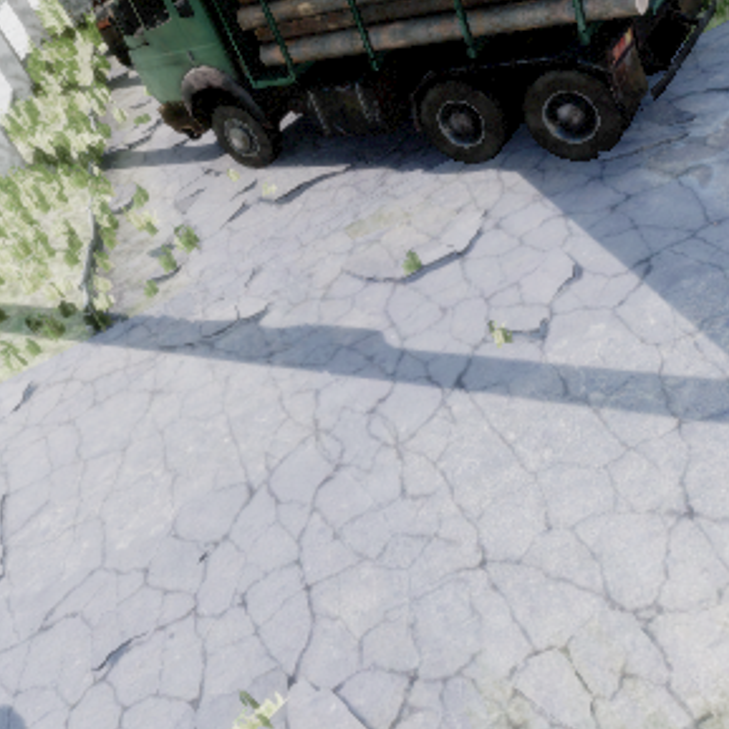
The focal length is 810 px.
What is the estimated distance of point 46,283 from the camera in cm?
1360

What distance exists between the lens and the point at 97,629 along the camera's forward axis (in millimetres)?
7356

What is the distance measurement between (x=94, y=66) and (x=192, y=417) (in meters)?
16.8

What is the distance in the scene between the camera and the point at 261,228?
12242mm

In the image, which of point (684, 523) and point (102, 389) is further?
point (102, 389)

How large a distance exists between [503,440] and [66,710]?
4.48m

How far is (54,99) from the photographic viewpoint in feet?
71.0

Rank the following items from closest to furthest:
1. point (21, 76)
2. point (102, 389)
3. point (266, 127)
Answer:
point (102, 389) < point (266, 127) < point (21, 76)

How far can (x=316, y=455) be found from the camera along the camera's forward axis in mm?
8104

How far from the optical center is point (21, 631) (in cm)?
780

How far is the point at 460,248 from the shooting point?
977 centimetres

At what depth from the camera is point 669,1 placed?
1009cm

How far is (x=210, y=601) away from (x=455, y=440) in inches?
105

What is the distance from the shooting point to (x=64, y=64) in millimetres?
24679

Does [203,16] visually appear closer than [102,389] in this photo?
No

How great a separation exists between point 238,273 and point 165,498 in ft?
13.3

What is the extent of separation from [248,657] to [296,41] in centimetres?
826

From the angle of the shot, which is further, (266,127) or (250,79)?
(266,127)

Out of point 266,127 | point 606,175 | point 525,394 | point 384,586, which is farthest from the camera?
point 266,127

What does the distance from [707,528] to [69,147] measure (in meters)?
17.2

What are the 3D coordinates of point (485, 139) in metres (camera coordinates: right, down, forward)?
(1.61, -3.02, 10.87)

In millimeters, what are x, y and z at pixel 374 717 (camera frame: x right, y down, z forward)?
(63, 2553, 5861)

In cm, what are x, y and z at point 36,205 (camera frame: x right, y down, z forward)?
(-686, -332, 1664)
